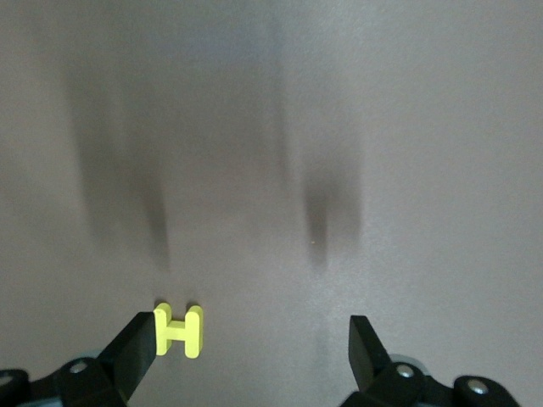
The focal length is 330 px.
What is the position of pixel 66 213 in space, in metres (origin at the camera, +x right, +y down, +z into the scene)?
(-0.123, 0.004, 0.194)

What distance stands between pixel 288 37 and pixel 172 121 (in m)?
0.08

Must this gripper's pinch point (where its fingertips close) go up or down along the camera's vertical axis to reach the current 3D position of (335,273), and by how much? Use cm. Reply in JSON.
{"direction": "up", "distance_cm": 2.3}

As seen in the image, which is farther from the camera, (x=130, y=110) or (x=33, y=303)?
(x=33, y=303)

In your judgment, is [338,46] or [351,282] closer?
[338,46]

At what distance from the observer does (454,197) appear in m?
0.18

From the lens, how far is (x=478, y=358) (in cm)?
20.2

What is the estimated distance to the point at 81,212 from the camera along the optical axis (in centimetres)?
19.4

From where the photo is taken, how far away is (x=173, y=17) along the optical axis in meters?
0.17

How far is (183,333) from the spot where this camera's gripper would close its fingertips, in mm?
56

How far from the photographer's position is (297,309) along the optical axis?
0.20 meters

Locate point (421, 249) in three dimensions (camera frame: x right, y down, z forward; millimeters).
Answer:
(86, 25, 191)

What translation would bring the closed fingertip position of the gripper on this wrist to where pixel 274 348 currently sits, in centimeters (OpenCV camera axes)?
(1.1, 2.6, 4.1)

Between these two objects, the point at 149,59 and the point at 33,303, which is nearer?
the point at 149,59

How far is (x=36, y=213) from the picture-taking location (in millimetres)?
195

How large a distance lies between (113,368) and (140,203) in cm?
10.0

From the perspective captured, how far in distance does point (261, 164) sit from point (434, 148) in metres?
0.10

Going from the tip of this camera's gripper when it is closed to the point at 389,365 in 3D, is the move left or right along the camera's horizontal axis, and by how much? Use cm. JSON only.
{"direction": "right", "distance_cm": 4.9}

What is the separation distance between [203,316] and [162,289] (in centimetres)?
3.0

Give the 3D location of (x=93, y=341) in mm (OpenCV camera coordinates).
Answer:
(-115, 86, 209)

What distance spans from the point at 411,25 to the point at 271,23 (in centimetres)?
7.2

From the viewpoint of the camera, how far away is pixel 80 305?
0.671 feet

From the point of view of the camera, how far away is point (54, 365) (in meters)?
0.21

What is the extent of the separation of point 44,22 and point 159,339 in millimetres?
188

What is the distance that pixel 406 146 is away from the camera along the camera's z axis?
0.18 m
